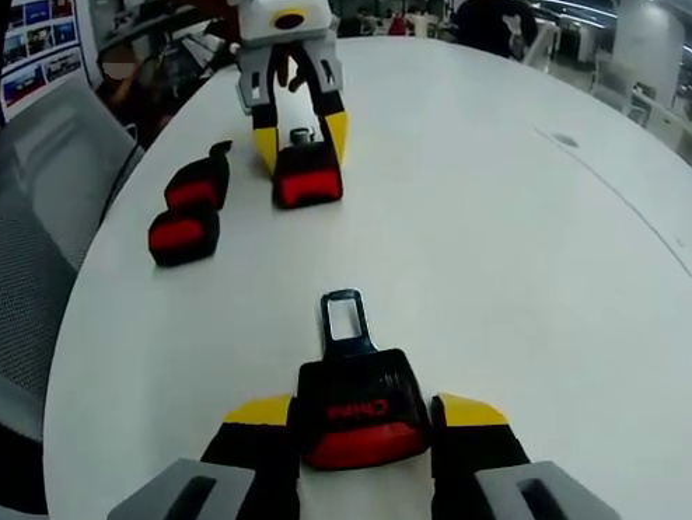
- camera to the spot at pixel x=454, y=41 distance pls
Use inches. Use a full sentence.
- Seen from the camera, the spot at pixel x=454, y=41 lies at a depth of 46.3 in.
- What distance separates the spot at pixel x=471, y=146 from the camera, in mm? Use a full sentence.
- The distance from the camera to the spot at pixel x=471, y=146 is 299 mm.
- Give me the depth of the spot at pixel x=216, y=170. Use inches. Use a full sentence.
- In camera coordinates, the spot at pixel x=216, y=170 has a depth of 9.1 in.
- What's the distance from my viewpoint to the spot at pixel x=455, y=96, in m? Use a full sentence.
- The spot at pixel x=455, y=96 sits 0.454 m from the camera.
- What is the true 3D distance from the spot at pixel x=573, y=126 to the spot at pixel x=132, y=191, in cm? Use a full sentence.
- The spot at pixel x=573, y=126 and the spot at pixel x=132, y=191 are 71.7 cm apart.
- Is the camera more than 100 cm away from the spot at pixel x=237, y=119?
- no
